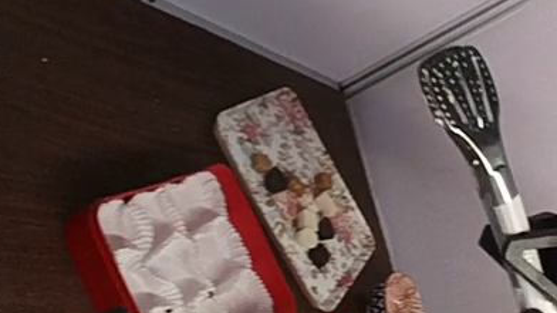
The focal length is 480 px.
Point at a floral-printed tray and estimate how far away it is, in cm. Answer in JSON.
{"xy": [266, 135], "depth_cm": 67.0}
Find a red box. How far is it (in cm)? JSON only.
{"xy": [88, 248], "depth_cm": 33.9}
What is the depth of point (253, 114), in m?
0.668
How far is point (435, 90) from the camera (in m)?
0.319
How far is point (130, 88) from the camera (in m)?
0.503
